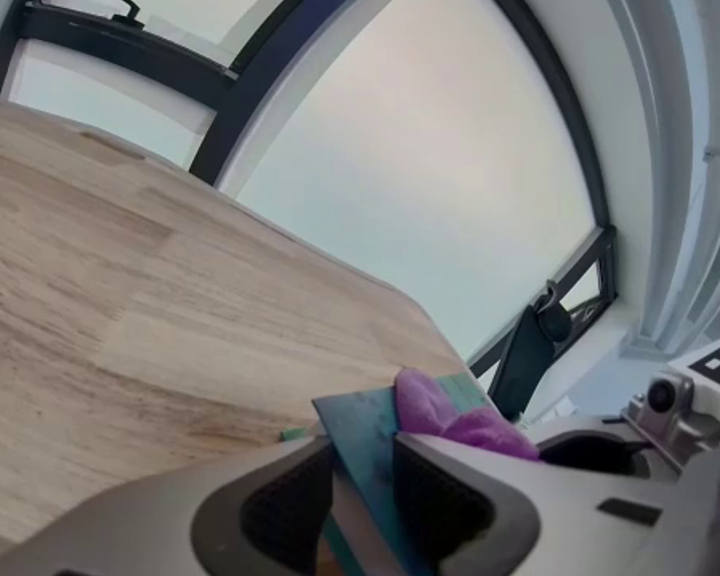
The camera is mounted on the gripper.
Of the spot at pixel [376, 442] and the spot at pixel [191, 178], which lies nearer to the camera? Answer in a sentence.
Comparing the spot at pixel [376, 442] with the spot at pixel [191, 178], the nearer to the camera is the spot at pixel [376, 442].
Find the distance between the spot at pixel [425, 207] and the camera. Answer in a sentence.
The range from the camera to the spot at pixel [425, 207] is 83.9 cm.
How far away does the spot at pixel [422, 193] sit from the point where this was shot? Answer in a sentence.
The depth of the spot at pixel [422, 193] is 80.8 cm.
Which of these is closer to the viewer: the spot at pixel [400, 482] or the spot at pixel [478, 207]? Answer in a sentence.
Of the spot at pixel [400, 482] and the spot at pixel [478, 207], the shallower in depth is the spot at pixel [400, 482].
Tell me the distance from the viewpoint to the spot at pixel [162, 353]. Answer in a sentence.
Judging by eye, the spot at pixel [162, 353] is 10.3 cm from the camera.
